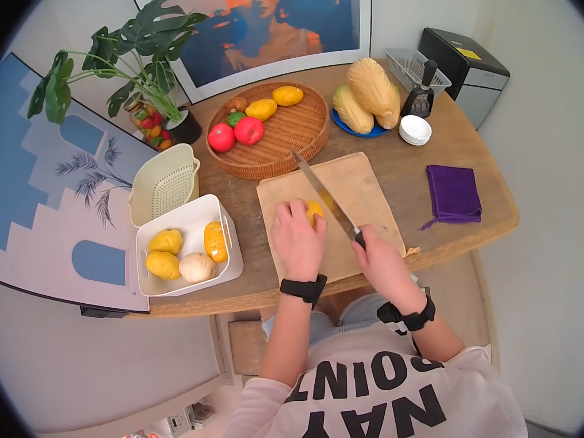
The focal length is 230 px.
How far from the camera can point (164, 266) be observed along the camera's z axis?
1.405ft

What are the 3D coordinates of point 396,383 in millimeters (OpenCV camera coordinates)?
(125, 203, 198)

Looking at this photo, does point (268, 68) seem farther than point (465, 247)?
Yes

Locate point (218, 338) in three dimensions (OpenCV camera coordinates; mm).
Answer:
(-429, 672, 1098)

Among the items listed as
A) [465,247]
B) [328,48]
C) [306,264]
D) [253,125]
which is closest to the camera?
[306,264]

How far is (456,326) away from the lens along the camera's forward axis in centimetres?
93.4

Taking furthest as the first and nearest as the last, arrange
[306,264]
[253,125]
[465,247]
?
[253,125]
[465,247]
[306,264]

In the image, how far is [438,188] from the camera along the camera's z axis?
0.450m

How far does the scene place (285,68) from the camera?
2.174ft

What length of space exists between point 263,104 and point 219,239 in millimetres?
392

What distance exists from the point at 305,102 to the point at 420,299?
611 millimetres

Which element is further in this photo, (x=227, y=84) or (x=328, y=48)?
(x=227, y=84)

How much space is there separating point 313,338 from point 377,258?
24.3cm

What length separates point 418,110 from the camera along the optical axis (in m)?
0.529

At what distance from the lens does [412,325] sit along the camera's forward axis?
29.0cm

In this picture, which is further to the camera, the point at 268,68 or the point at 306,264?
the point at 268,68

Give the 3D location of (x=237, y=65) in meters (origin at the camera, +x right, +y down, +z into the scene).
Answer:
(-0.200, -0.534, 0.635)

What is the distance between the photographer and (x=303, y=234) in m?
0.362

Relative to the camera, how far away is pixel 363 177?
1.583ft

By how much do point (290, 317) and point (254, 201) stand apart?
295 mm

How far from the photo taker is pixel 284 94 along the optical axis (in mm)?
581

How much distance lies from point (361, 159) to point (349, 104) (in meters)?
0.152

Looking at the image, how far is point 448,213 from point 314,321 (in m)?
0.410
